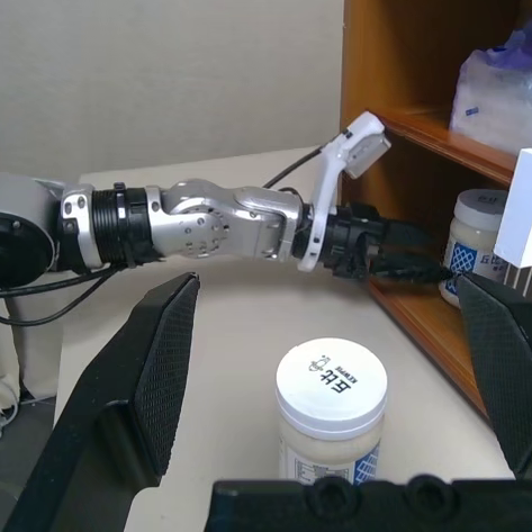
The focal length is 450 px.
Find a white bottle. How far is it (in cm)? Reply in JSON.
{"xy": [331, 379], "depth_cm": 21.0}
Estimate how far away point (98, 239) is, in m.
0.311
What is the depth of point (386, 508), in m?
0.059
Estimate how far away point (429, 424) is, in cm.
30.4
